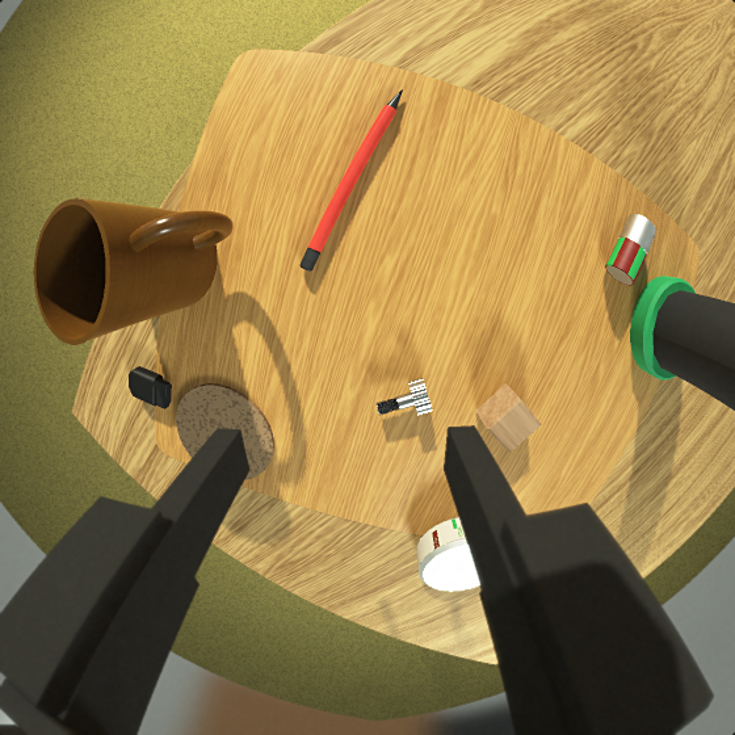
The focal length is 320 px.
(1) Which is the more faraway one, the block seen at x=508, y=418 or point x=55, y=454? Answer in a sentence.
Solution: Point x=55, y=454 is further away.
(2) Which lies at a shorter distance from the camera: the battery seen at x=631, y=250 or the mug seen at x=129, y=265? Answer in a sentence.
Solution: The closer one is the mug.
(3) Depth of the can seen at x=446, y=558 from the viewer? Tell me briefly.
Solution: Approximately 24.0 centimeters.
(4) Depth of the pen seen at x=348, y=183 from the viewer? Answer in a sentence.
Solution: The depth is 17.6 centimeters.
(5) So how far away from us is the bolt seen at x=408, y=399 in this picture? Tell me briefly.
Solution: Roughly 21.3 centimeters from the viewpoint.
